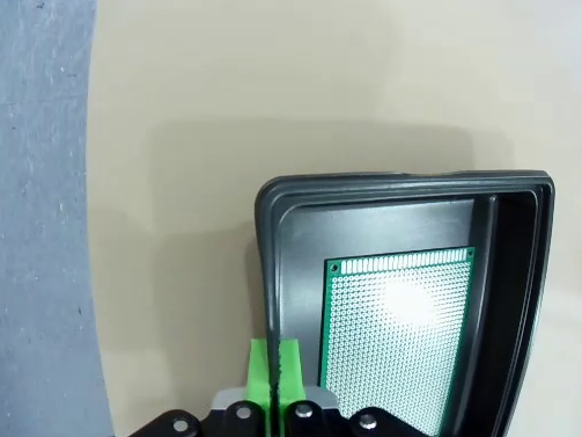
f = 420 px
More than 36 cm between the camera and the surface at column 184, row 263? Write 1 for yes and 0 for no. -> 0
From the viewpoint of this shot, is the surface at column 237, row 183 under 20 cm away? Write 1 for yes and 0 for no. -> 1
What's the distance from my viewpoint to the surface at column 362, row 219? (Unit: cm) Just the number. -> 16.4
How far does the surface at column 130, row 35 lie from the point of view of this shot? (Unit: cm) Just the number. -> 13.5
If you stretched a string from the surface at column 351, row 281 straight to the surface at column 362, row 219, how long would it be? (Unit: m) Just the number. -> 0.026
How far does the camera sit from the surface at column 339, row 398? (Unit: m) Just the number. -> 0.179
